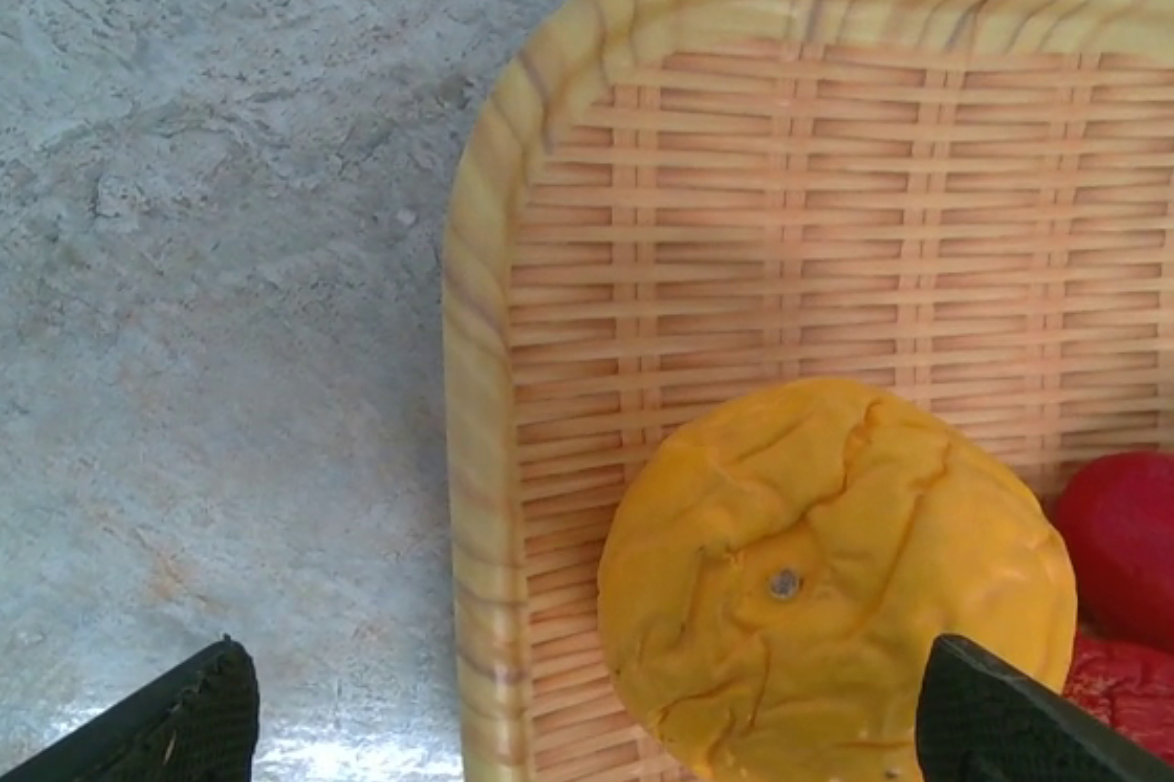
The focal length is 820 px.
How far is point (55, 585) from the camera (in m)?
0.142
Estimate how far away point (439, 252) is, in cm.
15.5
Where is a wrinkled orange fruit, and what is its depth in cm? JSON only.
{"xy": [818, 527], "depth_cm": 11.5}
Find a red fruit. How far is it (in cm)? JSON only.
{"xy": [1149, 694], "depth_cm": 14.3}
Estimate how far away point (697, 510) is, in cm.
11.9
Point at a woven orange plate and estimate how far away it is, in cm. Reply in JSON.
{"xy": [948, 181], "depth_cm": 16.5}
